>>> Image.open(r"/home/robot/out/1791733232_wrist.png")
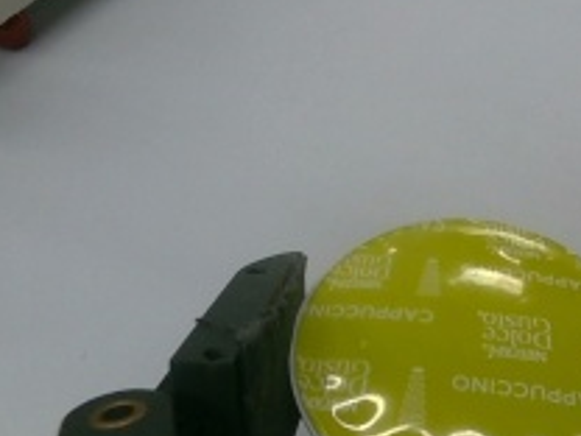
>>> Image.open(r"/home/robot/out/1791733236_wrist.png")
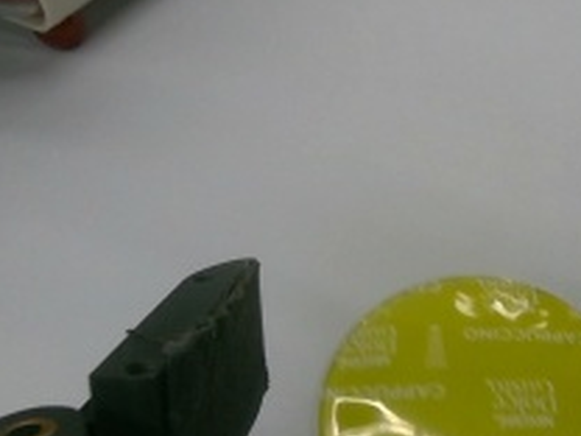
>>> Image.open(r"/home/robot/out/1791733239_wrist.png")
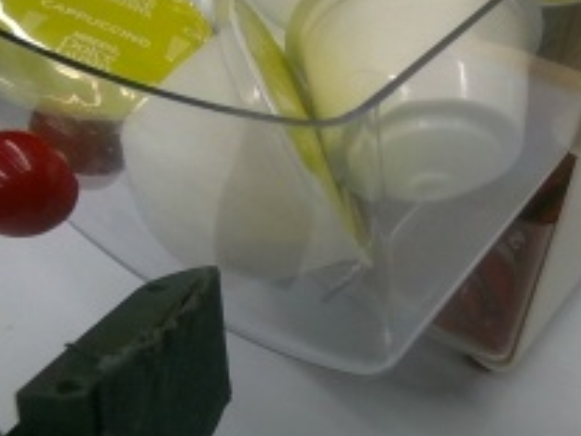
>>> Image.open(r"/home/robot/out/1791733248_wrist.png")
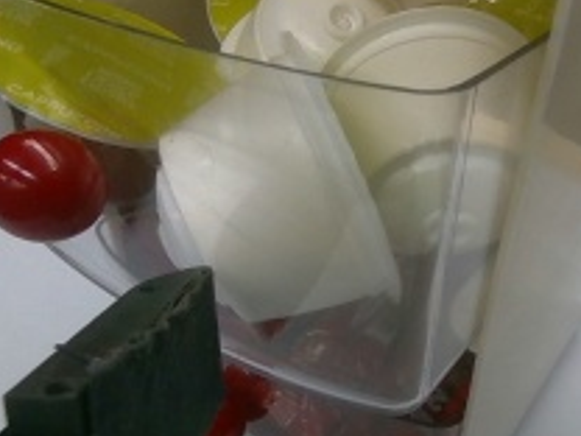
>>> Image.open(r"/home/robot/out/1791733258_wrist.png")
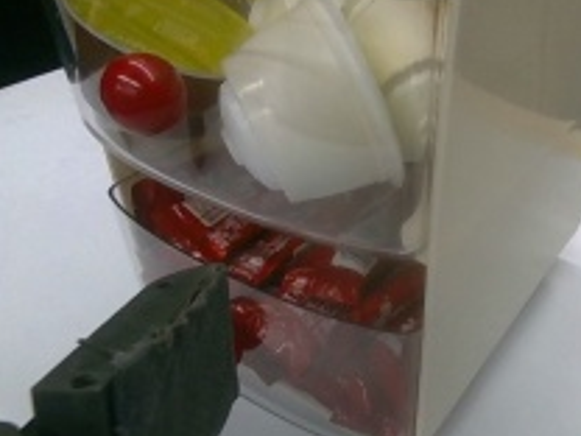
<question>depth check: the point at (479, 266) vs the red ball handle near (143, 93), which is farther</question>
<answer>The point at (479, 266)</answer>
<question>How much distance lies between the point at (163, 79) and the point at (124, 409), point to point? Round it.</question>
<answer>Around 9 centimeters</answer>
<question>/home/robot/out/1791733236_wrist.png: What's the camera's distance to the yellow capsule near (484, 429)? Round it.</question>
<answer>Around 9 centimeters</answer>
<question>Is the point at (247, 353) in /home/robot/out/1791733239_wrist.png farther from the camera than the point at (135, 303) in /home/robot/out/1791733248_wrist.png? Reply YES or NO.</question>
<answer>YES</answer>
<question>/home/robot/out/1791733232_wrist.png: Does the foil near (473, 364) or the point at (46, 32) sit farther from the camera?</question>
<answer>The point at (46, 32)</answer>
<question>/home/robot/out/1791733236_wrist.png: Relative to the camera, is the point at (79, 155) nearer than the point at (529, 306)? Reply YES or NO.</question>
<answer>NO</answer>
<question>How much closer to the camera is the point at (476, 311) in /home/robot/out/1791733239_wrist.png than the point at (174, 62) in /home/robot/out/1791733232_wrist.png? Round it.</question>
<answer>5 centimeters</answer>
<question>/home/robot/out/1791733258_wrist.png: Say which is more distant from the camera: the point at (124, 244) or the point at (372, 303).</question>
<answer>The point at (124, 244)</answer>
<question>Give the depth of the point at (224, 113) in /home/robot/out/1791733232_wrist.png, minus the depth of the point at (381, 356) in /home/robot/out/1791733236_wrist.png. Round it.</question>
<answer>11 centimeters</answer>
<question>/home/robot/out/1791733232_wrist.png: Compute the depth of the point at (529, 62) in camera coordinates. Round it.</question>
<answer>Around 21 centimeters</answer>
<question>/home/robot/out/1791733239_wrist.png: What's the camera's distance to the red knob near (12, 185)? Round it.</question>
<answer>Around 10 centimeters</answer>
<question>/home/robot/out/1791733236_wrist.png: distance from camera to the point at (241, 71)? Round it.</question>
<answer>Around 23 centimeters</answer>
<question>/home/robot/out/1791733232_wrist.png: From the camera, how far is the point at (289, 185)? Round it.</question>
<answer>Around 19 centimeters</answer>
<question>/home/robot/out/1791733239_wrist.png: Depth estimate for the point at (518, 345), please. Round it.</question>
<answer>Around 18 centimeters</answer>
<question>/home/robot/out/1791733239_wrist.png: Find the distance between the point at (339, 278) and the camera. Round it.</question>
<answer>Around 11 centimeters</answer>
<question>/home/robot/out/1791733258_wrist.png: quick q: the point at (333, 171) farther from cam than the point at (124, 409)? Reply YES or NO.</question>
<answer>YES</answer>
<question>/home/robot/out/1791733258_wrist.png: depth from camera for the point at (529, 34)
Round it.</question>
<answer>Around 14 centimeters</answer>
